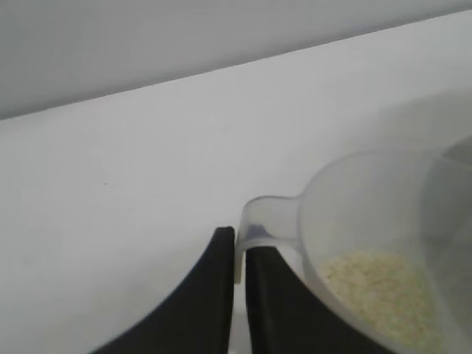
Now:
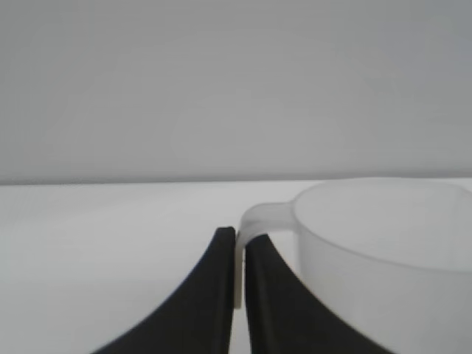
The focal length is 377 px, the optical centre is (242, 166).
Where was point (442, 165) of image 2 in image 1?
[319, 33]
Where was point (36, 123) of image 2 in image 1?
out of view
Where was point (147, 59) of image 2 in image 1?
out of view
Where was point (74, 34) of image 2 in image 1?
out of view
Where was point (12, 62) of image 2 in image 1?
out of view
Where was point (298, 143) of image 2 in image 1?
[173, 33]
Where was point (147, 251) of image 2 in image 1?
[19, 172]
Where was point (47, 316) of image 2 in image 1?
out of view
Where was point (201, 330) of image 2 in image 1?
on the gripper
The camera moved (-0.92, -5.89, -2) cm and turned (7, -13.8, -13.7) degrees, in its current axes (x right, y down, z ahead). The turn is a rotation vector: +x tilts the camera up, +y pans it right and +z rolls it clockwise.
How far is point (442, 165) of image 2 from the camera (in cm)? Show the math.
Match in image 1: (319, 33)
Lens distortion: small
Corrected for the turn = (319, 33) rotated by (-7, 13.8, 13.7) degrees = (442, 107)
Disparity in y = 107 - 165 = -58 px
Pixels from centre = 107 - 166 = -59 px
Depth = (focal length * move down - pixels from centre * move ahead) / disparity = (377 * (-5.89) - (-59) * (-2)) / (-58) = (-2220.53 - 118) / (-58) = -2338.53 / (-58) = 40.3 cm
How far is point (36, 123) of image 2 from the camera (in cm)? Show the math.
Match in image 1: out of view, so can't triangulate
Depth by eye ≈ 39.0 cm
